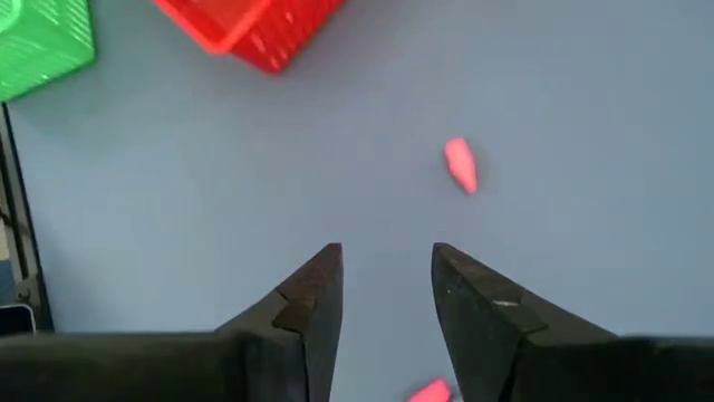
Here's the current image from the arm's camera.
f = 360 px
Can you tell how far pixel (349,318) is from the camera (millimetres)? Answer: 189 mm.
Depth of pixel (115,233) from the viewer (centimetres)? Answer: 23.1 cm.
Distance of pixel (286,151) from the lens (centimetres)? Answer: 21.1 cm.
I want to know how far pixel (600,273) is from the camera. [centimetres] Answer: 16.6 cm.
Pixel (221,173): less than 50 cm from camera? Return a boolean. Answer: True
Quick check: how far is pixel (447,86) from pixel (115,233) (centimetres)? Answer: 22.3 cm.
